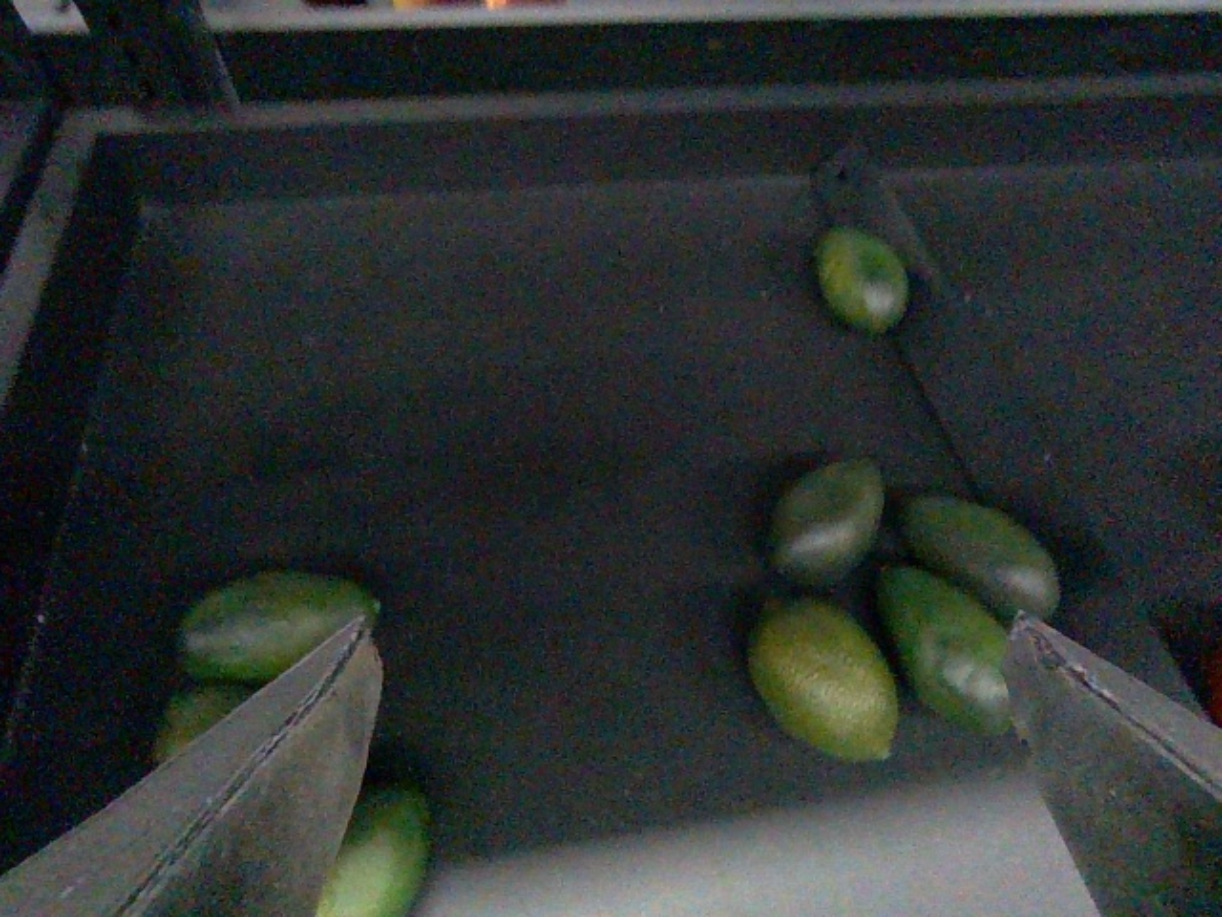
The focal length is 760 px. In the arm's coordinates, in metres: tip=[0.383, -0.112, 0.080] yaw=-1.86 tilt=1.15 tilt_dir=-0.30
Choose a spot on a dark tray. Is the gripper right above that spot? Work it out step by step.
Dark tray: pixel (497, 423)
Spot straight below the gripper: (609, 903)
Offset right in the image ≈ -0.082 m
Offset up in the image ≈ 0.295 m
Image right, in the arm's axes = (cos(yaw), sin(yaw)) = (cos(-1.86), sin(-1.86)) = (-0.285, -0.958)
Image up, in the arm's axes = (-sin(yaw), cos(yaw)) = (0.958, -0.285)
Move = offset right × image right + offset up × image up = -0.082 × (-0.285, -0.958) + 0.295 × (0.958, -0.285) = (0.306, -0.006) m
New position = tip + move = (0.383, -0.112) + (0.306, -0.006) = (0.689, -0.118) m
Length of the move = √(0.306² + (-0.006)²) = 0.306 m
Lined up (within 0.02 m)? 0.306 ≥ 0.02, so no
